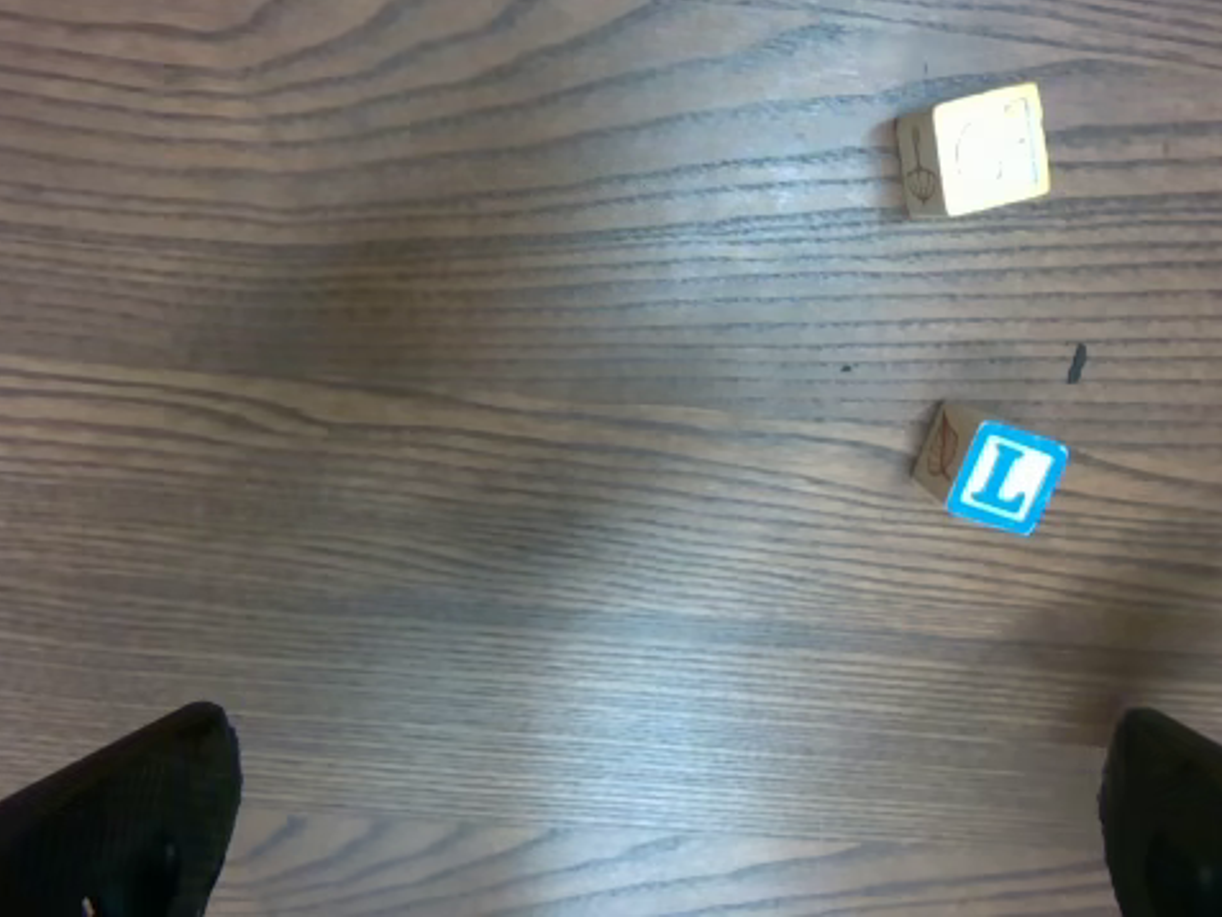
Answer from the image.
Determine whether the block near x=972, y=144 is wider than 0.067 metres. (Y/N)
N
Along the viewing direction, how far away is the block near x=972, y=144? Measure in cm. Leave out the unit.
22.4
